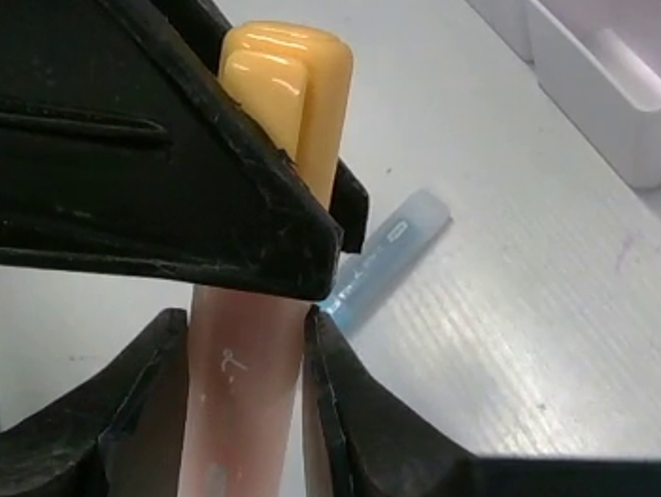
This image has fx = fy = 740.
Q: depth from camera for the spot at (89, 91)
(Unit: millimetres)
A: 116 mm
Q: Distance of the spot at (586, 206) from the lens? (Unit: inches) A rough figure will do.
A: 14 in
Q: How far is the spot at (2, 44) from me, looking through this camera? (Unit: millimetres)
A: 114 mm
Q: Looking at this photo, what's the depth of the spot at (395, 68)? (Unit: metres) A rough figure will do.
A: 0.43 m
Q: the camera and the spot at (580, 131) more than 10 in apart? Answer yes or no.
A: yes
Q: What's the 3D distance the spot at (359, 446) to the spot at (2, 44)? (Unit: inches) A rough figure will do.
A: 3 in
